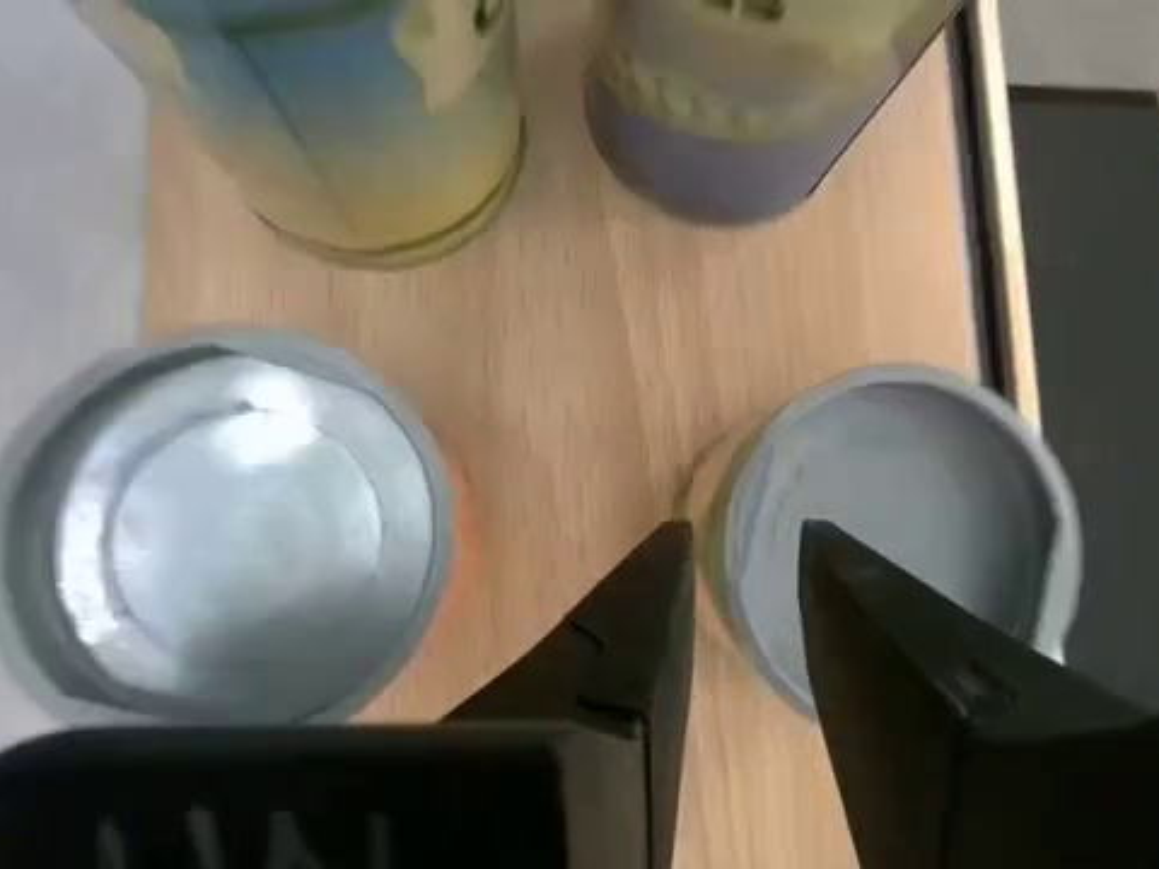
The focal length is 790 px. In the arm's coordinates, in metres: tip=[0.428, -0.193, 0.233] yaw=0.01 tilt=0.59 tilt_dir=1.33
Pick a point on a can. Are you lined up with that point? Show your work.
Can: at (218, 529)
Spot straight below the gripper: (666, 587)
Gap right in the picture ~ -0.083 m
Gap up in the picture ~ 0.007 m
Picture right, in the arm's axes = (cos(yaw), sin(yaw)) = (cos(0.01), sin(0.01)) = (1.000, 0.010)
Picture up, in the arm's axes = (-sin(yaw), cos(yaw)) = (-0.010, 1.000)
Move = gap right * picture right + gap up * picture up = -0.083 * (1.000, 0.010) + 0.007 * (-0.010, 1.000) = (-0.083, 0.006) m
Goal = tip + move = (0.428, -0.193) + (-0.083, 0.006) = (0.345, -0.187) m
Length of the move = sqrt((-0.083)**2 + 0.006**2) = 0.083 m
Lined up (within 0.02 m)? 0.083 >= 0.02, so no
